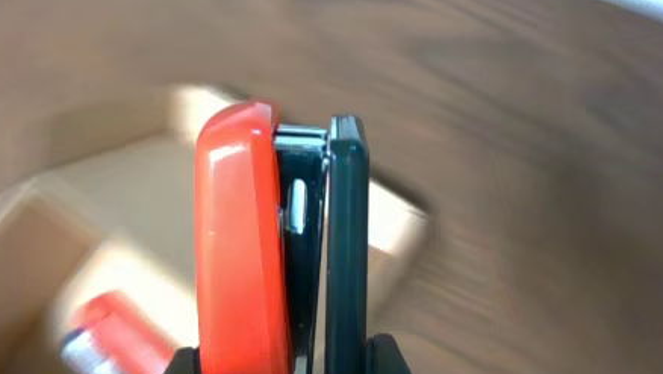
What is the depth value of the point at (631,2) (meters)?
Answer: About 0.401 m.
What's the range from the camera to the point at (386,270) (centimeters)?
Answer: It's roughly 34.5 cm from the lens.
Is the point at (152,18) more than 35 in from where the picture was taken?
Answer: no
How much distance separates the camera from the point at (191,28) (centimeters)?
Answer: Around 41.5 cm.
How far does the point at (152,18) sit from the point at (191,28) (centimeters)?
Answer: About 3.8 cm apart.
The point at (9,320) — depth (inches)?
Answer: I'd estimate 12.1 in.
